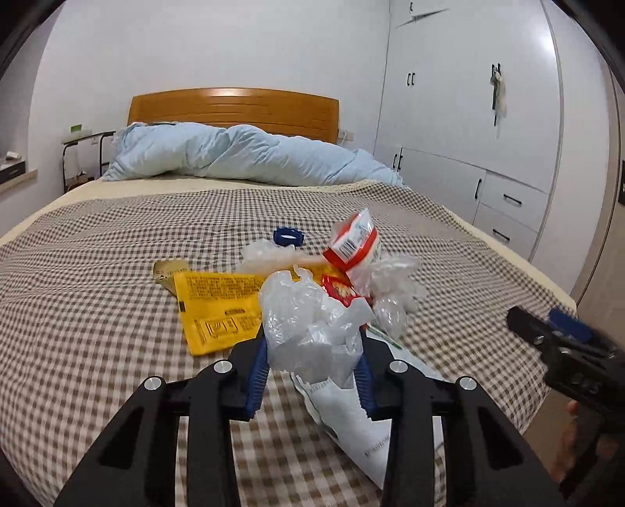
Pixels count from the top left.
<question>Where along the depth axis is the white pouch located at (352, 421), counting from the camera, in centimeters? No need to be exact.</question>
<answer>14 centimeters</answer>
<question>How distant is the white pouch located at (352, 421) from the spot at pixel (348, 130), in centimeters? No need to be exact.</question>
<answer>226 centimeters</answer>
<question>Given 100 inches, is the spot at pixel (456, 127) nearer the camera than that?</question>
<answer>yes</answer>
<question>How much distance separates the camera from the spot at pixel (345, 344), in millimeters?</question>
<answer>96 millimeters</answer>
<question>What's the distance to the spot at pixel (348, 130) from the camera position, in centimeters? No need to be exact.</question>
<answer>195 centimeters</answer>
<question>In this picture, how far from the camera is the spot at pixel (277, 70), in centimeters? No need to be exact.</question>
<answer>152 centimeters</answer>
